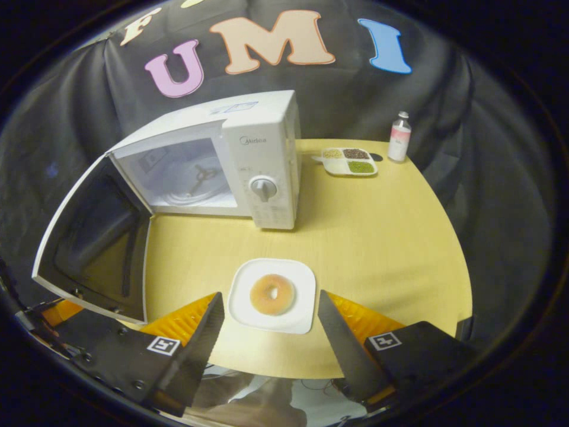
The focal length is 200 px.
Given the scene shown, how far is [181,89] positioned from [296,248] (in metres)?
0.762

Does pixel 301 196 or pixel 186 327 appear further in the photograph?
pixel 301 196

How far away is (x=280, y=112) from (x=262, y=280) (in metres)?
0.285

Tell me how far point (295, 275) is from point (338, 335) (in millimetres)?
223

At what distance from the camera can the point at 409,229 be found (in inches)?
13.67

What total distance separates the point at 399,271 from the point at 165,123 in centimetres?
58.9

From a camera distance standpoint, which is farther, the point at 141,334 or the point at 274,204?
the point at 274,204

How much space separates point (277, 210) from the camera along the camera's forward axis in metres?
0.340

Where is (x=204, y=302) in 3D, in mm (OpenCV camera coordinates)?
(-58, 74, 116)

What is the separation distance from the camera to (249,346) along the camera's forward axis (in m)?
0.224

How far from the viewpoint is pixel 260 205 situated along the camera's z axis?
33.7 centimetres

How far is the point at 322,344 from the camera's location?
0.715 ft

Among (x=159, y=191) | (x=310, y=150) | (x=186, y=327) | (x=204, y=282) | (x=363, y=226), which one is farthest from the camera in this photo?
(x=310, y=150)

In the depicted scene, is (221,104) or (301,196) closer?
(221,104)

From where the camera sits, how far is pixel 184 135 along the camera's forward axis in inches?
10.00

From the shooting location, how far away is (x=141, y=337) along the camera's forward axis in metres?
0.052

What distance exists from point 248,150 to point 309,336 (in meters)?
0.324

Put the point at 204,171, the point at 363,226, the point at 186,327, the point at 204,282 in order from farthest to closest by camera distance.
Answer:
the point at 204,171 > the point at 363,226 > the point at 204,282 > the point at 186,327

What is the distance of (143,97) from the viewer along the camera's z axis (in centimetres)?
48.7

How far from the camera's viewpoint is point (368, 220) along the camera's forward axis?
38.4cm

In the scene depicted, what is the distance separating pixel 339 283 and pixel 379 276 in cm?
7.4

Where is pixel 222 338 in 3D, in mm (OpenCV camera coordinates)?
(-96, 233, 234)

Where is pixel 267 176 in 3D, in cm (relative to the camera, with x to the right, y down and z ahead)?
(-2.5, -6.4, 28.2)
